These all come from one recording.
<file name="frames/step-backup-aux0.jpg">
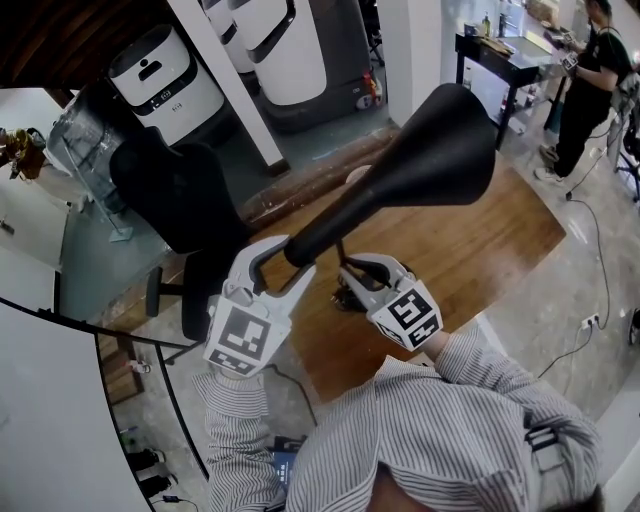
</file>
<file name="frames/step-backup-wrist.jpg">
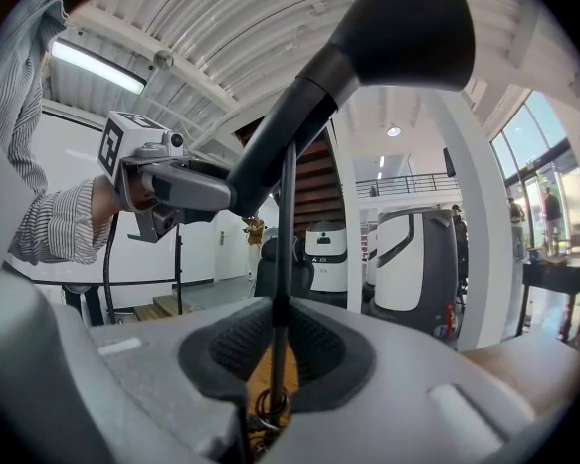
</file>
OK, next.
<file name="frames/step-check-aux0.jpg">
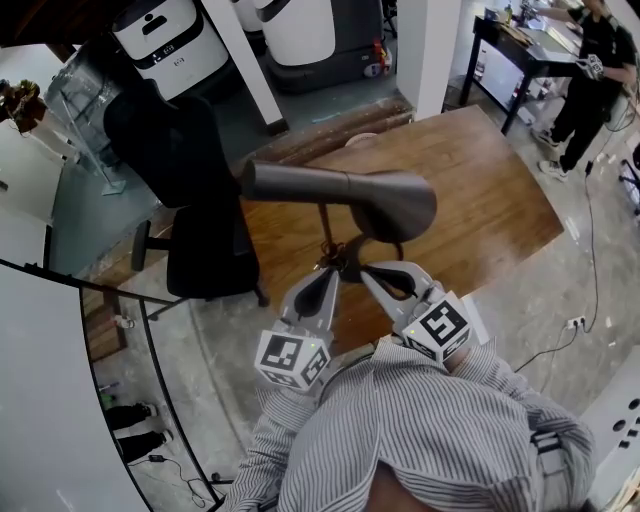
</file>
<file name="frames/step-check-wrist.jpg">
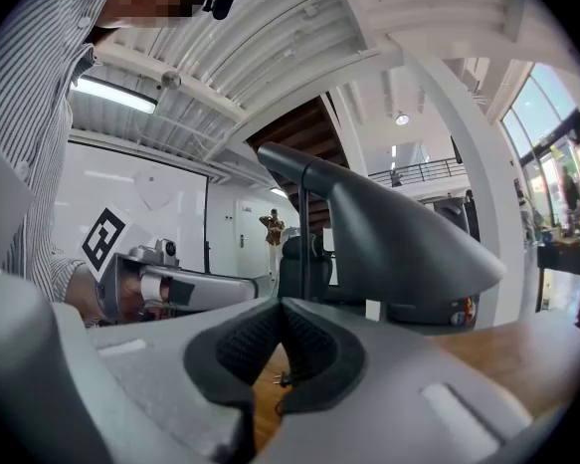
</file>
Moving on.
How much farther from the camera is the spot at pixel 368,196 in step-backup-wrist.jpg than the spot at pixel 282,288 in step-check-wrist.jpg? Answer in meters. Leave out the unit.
4.00
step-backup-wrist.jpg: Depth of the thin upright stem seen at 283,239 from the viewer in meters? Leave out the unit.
0.11
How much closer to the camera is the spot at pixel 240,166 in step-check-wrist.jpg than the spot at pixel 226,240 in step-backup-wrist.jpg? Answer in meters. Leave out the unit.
0.70
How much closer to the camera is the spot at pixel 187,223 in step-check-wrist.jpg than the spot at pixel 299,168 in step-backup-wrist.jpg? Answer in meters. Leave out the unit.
1.28
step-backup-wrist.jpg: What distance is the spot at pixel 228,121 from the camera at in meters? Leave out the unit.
1.60
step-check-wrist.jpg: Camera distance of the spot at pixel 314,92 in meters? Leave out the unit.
1.25
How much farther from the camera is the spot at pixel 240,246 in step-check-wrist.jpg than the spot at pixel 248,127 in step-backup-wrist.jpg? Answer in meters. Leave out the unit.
1.68
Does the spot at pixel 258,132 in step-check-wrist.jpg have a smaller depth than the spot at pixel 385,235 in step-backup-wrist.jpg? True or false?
false
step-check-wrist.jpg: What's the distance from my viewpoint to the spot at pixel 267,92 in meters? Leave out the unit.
1.41
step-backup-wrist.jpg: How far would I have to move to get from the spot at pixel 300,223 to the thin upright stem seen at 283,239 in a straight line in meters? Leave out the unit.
3.09
